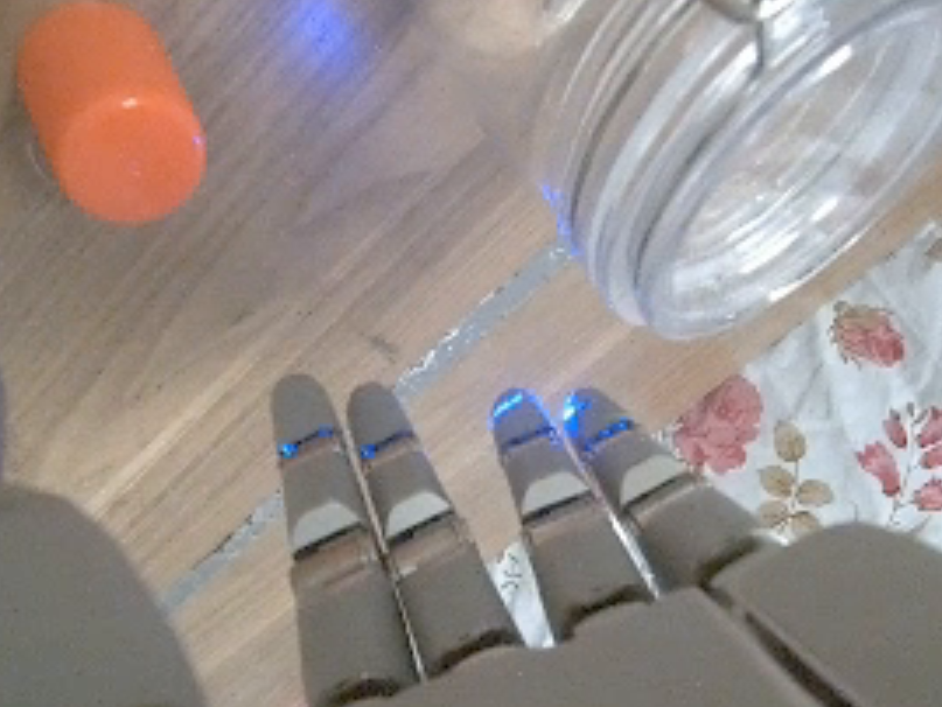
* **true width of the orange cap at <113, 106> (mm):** 25
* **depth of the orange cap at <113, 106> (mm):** 131
